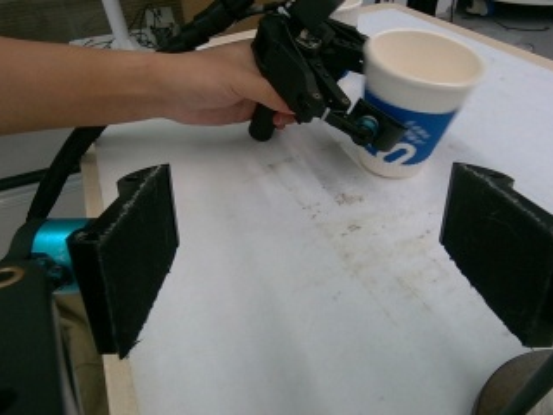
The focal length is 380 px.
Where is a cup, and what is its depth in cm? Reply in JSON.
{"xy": [420, 87], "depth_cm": 23.6}
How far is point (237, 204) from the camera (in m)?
0.295
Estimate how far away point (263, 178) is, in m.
0.317
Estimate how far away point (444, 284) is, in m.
0.230
